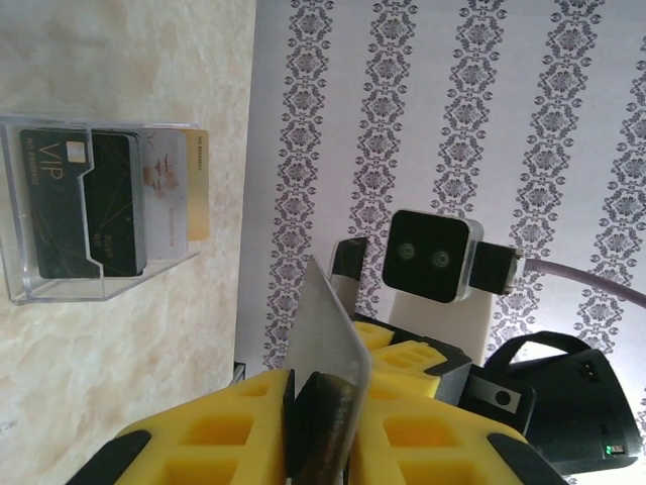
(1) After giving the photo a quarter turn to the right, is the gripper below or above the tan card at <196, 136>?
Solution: below
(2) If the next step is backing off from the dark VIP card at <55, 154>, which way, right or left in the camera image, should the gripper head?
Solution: right
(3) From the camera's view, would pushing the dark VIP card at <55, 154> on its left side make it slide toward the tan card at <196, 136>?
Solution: yes
